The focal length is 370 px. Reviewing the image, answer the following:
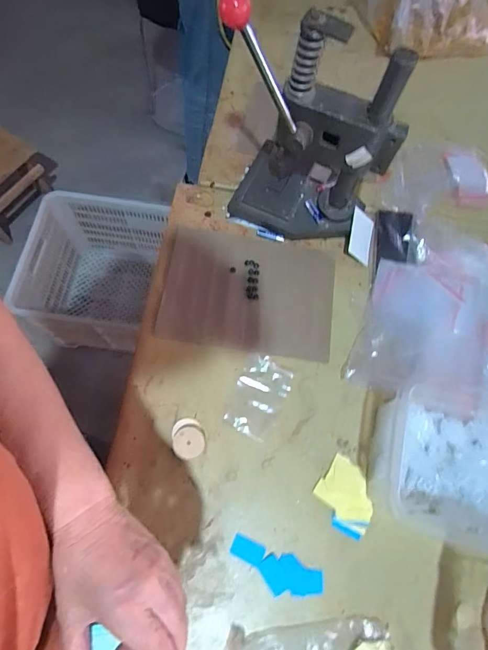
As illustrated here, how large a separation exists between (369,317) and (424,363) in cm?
13.0

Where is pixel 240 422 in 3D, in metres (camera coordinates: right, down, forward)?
(-0.005, 0.145, 0.554)

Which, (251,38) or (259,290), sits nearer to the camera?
(251,38)

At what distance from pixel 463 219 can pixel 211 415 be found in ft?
1.986

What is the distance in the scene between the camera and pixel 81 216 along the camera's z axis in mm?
1284

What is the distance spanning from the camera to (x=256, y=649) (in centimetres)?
45.0

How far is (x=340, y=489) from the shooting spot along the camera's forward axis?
0.523m

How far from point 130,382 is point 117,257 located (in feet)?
3.276

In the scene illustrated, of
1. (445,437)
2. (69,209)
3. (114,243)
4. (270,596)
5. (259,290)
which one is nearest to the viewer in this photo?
(270,596)

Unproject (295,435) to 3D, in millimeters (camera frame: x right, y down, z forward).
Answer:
(75, 163, 552)

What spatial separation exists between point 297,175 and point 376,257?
0.207 m

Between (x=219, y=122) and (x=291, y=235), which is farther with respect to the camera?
(x=219, y=122)

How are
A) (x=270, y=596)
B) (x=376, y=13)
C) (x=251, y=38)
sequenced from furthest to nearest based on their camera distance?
(x=376, y=13), (x=270, y=596), (x=251, y=38)

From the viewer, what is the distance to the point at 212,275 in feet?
2.091

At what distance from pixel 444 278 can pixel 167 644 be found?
1.951ft

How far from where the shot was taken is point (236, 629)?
1.529 feet

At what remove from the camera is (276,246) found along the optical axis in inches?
26.44

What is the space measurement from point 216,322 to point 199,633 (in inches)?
16.51

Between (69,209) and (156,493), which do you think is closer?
(156,493)

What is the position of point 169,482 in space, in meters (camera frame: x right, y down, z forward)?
(-0.102, 0.217, 0.517)

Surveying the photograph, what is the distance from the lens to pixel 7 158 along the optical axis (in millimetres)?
1272

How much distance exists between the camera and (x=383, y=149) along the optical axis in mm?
521

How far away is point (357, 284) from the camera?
0.651 metres
